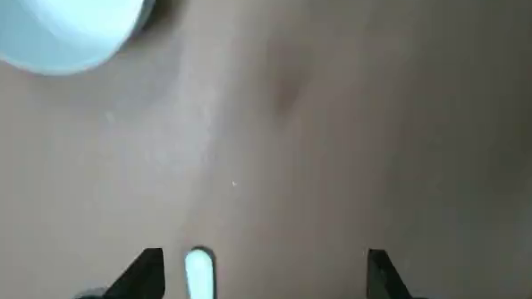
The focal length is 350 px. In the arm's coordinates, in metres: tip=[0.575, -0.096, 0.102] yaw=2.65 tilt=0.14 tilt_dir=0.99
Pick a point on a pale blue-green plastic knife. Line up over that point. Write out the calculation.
Pale blue-green plastic knife: pixel (199, 267)
Going straight down, the gripper lands at: (278, 173)
Error right in the picture ≈ -0.064 m
Error up in the picture ≈ -0.079 m
Picture right, in the arm's axes = (cos(yaw), sin(yaw)) = (cos(2.65), sin(2.65)) = (-0.882, 0.472)
Picture up, in the arm's axes = (-sin(yaw), cos(yaw)) = (-0.472, -0.882)
Move = error right · picture right + error up · picture up = -0.064 · (-0.882, 0.472) + (-0.079) · (-0.472, -0.882) = (0.094, 0.039) m
New position = tip + move = (0.575, -0.096) + (0.094, 0.039) = (0.669, -0.057) m
Length of the move = √(0.094² + 0.039²) = 0.102 m
Lined up before the move (within 0.02 m)? 0.102 ≥ 0.02, so no
